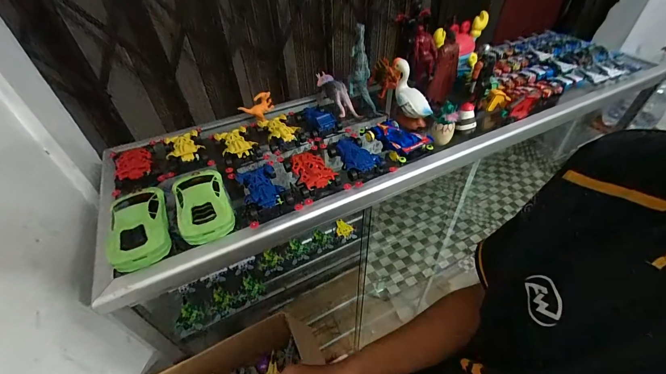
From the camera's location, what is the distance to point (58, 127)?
60.2cm

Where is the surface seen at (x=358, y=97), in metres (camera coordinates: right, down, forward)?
(0.071, -0.249, 0.811)

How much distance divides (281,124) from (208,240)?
0.301 m

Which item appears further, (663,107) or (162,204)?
(663,107)

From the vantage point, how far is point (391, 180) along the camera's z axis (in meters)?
0.540

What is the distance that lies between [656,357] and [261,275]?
60.9 cm

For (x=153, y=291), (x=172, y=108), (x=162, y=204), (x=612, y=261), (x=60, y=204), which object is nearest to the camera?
(x=612, y=261)

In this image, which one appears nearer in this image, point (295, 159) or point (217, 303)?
point (295, 159)

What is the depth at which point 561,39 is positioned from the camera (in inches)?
40.51

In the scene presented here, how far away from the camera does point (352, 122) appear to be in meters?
0.883

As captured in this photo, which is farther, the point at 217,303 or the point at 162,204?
the point at 217,303

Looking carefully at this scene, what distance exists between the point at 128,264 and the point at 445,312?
17.90 inches

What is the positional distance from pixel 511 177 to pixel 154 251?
224.3 centimetres

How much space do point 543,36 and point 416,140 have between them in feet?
2.823

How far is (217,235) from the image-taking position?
0.447m

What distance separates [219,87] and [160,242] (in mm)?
615

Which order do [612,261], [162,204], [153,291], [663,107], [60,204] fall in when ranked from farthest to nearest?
[663,107], [60,204], [162,204], [153,291], [612,261]

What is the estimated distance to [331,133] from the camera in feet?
2.117

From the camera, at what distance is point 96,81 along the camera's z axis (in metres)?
0.714

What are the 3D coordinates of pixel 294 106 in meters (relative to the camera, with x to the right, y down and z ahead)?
(-0.101, -0.212, 0.769)

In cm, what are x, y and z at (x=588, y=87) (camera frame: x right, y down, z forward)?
(68.1, -26.6, 77.6)

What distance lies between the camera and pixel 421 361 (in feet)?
1.295

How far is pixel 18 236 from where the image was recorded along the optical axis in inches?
16.30
